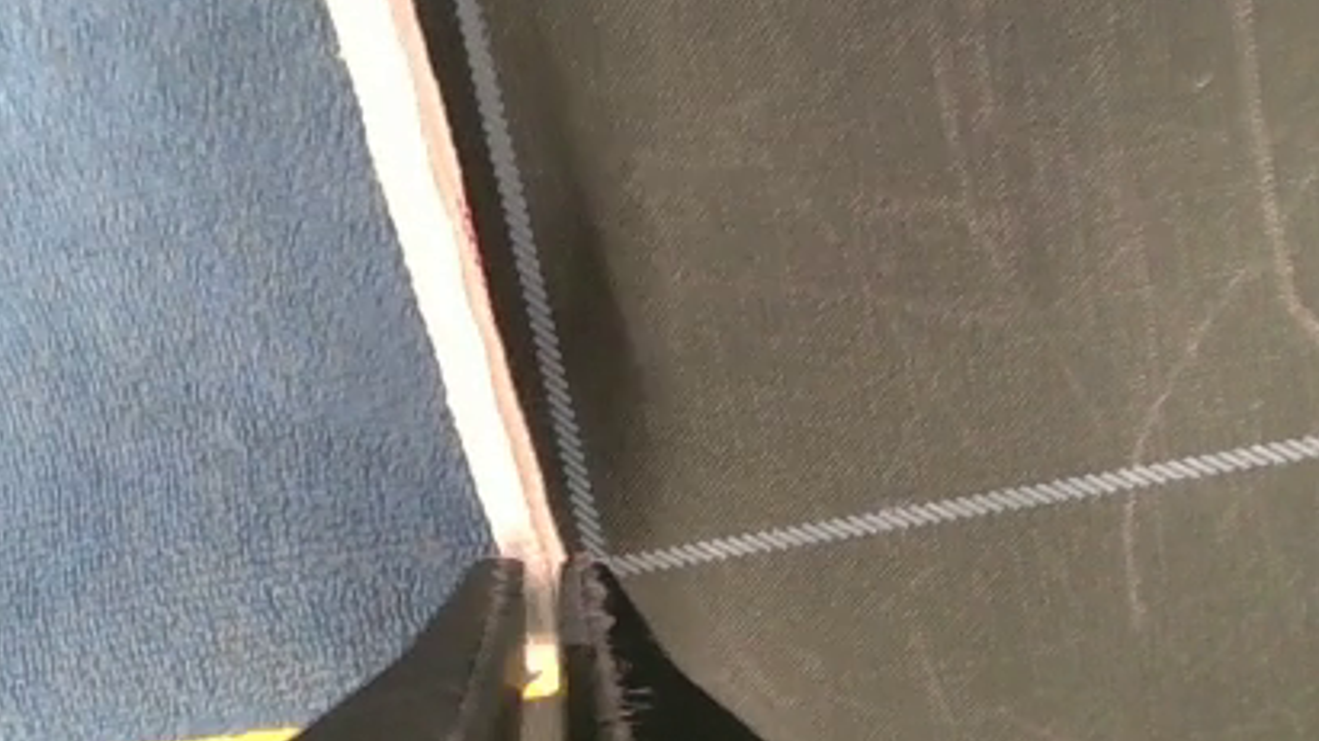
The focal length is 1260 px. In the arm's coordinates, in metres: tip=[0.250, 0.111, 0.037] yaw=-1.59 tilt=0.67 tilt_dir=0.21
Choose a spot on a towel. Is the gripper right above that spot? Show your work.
Towel: pixel (24, 389)
Where the gripper would land: (567, 549)
Offset right in the picture: about -0.068 m
Offset up in the picture: about 0.023 m
Picture right, in the arm's axes = (cos(yaw), sin(yaw)) = (cos(-1.59), sin(-1.59)) = (-0.019, -1.000)
Picture up, in the arm's axes = (-sin(yaw), cos(yaw)) = (1.000, -0.019)
Move = offset right * picture right + offset up * picture up = -0.068 * (-0.019, -1.000) + 0.023 * (1.000, -0.019) = (0.024, 0.068) m
Goal = tip + move = (0.250, 0.111) + (0.024, 0.068) = (0.274, 0.179) m
Distance to move = sqrt(0.024^2 + 0.068^2) = 0.072 m
Lined up (within 0.02 m)? 0.072 >= 0.02, so no
